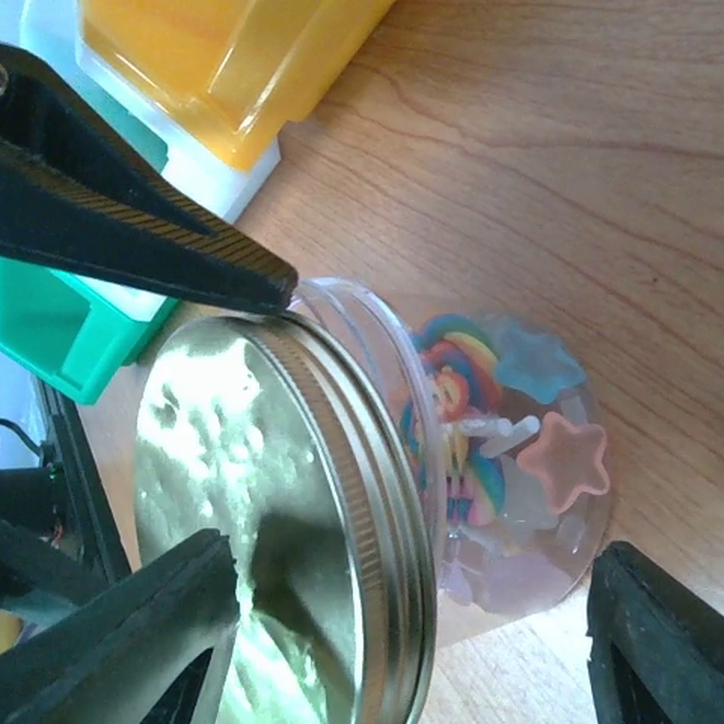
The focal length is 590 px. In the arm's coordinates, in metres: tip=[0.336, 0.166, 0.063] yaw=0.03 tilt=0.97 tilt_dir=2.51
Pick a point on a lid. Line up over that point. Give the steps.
Lid: pixel (267, 444)
Spot straight below the gripper: (417, 570)
Error right in the picture ≈ -0.006 m
Error up in the picture ≈ 0.020 m
Picture right, in the arm's axes = (cos(yaw), sin(yaw)) = (cos(0.03), sin(0.03)) = (1.000, 0.030)
Picture up, in the arm's axes = (-sin(yaw), cos(yaw)) = (-0.030, 1.000)
Move = error right × picture right + error up × picture up = -0.006 × (1.000, 0.030) + 0.020 × (-0.030, 1.000) = (-0.007, 0.020) m
Goal = tip + move = (0.336, 0.166) + (-0.007, 0.020) = (0.329, 0.186) m
Length of the move = √((-0.007)² + 0.020²) = 0.021 m
Lined up before the move (within 0.02 m)? 0.021 ≥ 0.02, so no
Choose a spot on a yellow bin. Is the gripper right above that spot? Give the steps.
Yellow bin: pixel (234, 68)
Spot straight below the gripper: (417, 570)
Error right in the picture ≈ -0.102 m
Error up in the picture ≈ 0.135 m
Picture right, in the arm's axes = (cos(yaw), sin(yaw)) = (cos(0.03), sin(0.03)) = (1.000, 0.030)
Picture up, in the arm's axes = (-sin(yaw), cos(yaw)) = (-0.030, 1.000)
Move = error right × picture right + error up × picture up = -0.102 × (1.000, 0.030) + 0.135 × (-0.030, 1.000) = (-0.106, 0.132) m
Goal = tip + move = (0.336, 0.166) + (-0.106, 0.132) = (0.230, 0.298) m
Length of the move = √((-0.106)² + 0.132²) = 0.169 m
Lined up (within 0.02 m)? 0.169 ≥ 0.02, so no
